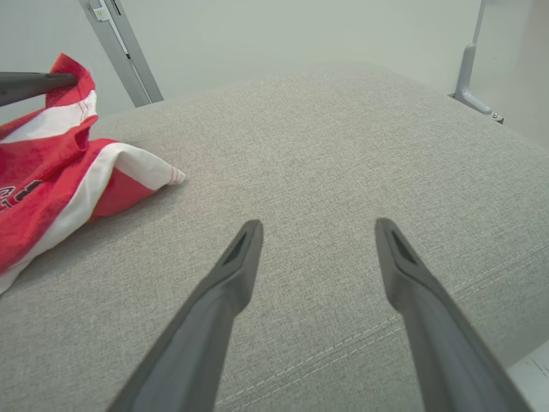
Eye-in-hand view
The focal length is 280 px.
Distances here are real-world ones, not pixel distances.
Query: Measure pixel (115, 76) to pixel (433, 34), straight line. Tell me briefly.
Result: The distance separating pixel (115, 76) and pixel (433, 34) is roughly 904 millimeters.
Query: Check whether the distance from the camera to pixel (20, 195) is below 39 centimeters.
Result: yes
